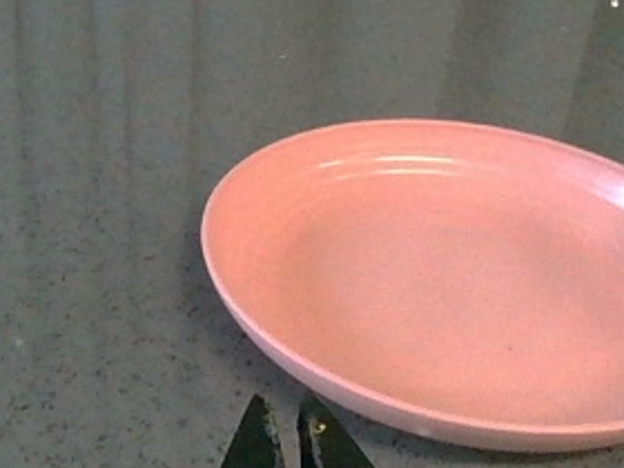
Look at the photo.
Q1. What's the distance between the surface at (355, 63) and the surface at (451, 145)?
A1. Around 16.3 cm.

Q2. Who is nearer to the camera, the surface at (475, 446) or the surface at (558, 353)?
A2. The surface at (475, 446).

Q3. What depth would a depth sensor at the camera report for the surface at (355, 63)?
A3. Around 56.2 cm.

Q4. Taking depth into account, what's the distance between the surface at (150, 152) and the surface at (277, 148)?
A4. Around 8.3 cm.

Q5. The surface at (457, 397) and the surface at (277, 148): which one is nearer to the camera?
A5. The surface at (457, 397).

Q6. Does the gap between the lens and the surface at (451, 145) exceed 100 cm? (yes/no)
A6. No.

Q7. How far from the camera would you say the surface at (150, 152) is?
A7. Around 43.6 cm.

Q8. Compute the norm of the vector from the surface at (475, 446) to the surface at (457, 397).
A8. Around 3.1 cm.

